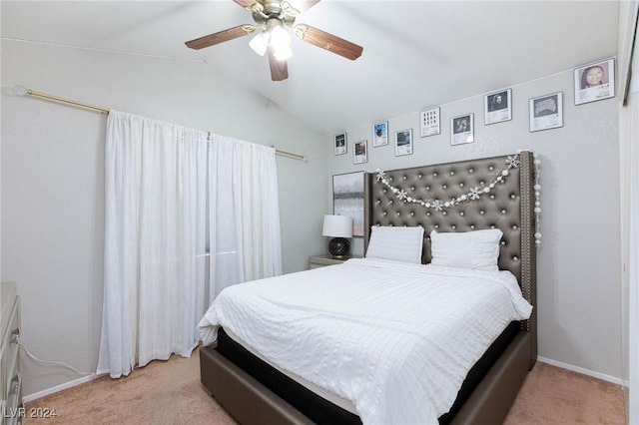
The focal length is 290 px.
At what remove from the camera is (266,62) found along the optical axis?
102 inches

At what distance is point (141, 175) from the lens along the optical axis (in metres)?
2.28

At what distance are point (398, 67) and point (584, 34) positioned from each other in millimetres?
1172

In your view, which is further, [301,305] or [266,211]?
[266,211]

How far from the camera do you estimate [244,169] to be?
9.53ft

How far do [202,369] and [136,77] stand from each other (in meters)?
2.28

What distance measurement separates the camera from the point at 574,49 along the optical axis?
1952mm

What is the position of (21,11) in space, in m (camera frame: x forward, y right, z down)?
(1.72, -1.79, -1.21)

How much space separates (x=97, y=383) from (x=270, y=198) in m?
2.02

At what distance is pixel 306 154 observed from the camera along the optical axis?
143 inches

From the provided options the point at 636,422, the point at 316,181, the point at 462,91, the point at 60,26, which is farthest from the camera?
the point at 316,181

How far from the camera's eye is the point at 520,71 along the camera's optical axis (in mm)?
2219

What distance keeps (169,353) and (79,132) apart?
183 cm

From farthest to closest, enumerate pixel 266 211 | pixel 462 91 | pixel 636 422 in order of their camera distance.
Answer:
pixel 266 211
pixel 462 91
pixel 636 422

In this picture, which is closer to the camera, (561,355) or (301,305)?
(301,305)

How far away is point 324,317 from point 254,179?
201cm

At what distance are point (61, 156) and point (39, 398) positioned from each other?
1.60m

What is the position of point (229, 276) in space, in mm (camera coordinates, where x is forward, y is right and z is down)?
(2807, -883, 629)

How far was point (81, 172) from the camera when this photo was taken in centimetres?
204

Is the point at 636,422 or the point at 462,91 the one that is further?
the point at 462,91

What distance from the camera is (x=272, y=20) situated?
62.1 inches

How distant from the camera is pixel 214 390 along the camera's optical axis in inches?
67.7

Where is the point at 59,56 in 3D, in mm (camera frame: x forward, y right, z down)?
(1979, -1792, -1076)
